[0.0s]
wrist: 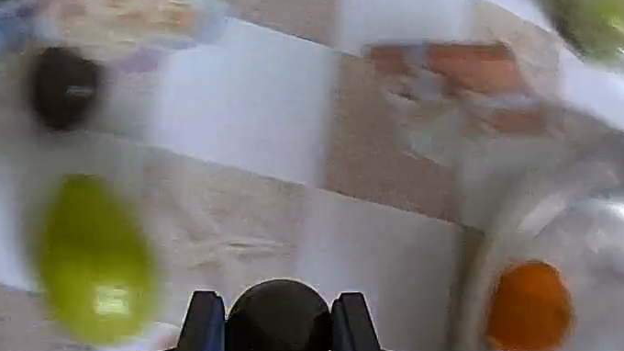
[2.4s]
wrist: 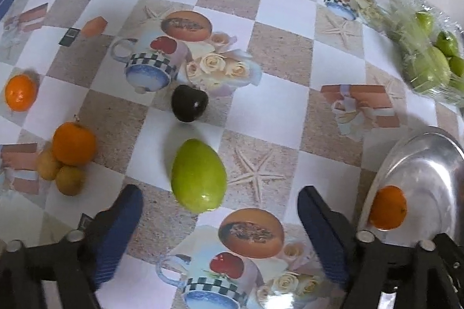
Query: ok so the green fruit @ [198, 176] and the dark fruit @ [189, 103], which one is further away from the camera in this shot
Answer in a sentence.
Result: The dark fruit is the more distant one.
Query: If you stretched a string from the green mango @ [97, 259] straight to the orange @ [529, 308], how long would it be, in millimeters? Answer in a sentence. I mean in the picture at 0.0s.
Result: My estimate is 155 mm.
